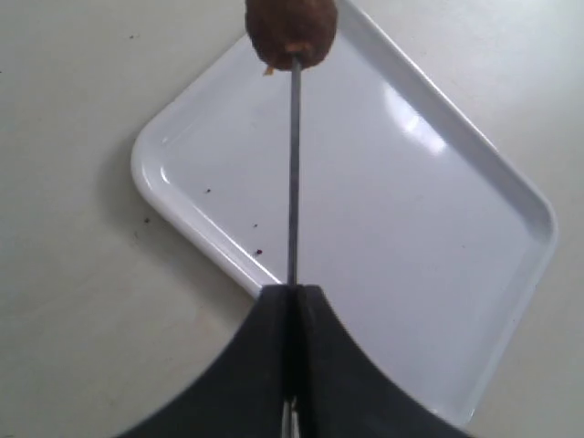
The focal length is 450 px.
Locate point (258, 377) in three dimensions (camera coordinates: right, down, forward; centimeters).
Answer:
(-0.5, 2.9, 7.4)

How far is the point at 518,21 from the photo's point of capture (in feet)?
1.243

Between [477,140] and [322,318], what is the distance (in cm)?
27.9

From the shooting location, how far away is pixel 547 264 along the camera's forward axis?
0.333 m

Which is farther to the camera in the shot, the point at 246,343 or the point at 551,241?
the point at 551,241

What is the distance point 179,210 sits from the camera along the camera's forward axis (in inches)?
9.70

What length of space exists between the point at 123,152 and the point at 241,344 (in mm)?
191

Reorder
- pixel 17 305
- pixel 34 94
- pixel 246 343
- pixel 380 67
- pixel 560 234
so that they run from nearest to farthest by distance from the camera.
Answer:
pixel 246 343 < pixel 17 305 < pixel 34 94 < pixel 380 67 < pixel 560 234

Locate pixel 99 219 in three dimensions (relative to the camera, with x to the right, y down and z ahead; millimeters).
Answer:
(-100, 11, 238)

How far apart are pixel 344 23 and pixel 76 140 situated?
0.191 m

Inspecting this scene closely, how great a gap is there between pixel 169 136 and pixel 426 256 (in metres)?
0.182

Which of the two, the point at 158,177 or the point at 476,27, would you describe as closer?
the point at 158,177

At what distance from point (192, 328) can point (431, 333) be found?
153 millimetres

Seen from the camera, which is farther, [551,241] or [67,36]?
[551,241]

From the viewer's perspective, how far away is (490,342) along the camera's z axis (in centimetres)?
30.6

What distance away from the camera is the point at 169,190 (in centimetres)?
24.9

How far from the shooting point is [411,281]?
0.293 meters

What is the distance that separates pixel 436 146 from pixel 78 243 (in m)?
0.239

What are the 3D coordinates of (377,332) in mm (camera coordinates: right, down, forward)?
(54, 83, 278)

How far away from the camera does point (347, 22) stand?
0.314 m

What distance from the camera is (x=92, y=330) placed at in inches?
8.93

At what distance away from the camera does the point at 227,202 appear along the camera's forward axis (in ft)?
0.858

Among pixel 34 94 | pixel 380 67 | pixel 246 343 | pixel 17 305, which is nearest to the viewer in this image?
pixel 246 343
